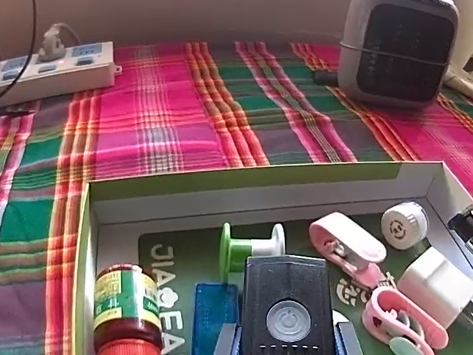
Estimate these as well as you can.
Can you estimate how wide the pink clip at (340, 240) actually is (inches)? 1.0 in
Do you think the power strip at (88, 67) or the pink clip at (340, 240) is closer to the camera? the pink clip
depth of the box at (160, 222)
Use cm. 23.8 cm
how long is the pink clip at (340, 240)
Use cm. 4.8 cm
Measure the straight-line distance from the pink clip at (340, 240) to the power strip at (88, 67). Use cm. 30.2 cm
